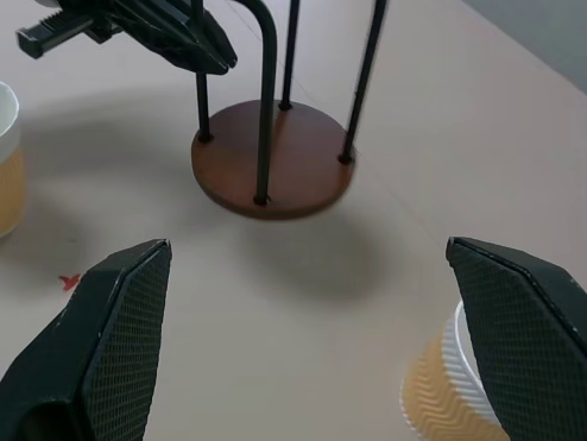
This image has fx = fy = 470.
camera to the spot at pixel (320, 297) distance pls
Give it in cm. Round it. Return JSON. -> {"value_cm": 33}
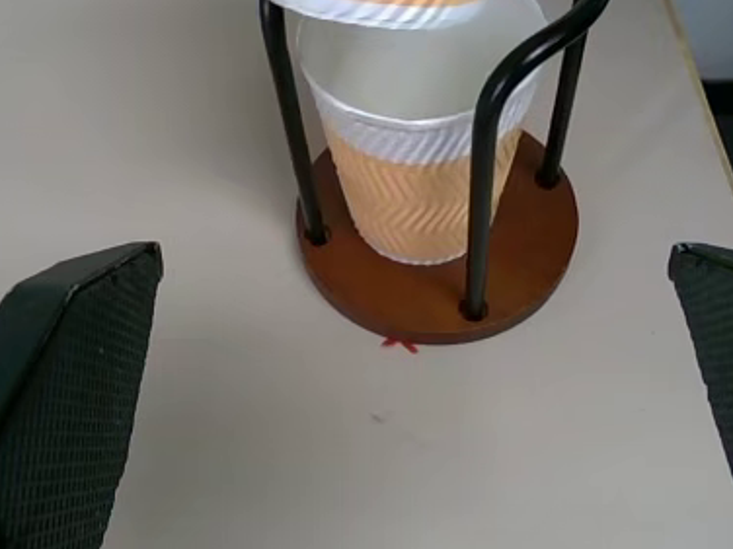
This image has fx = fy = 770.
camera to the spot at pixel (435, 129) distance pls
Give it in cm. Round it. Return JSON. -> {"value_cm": 21}
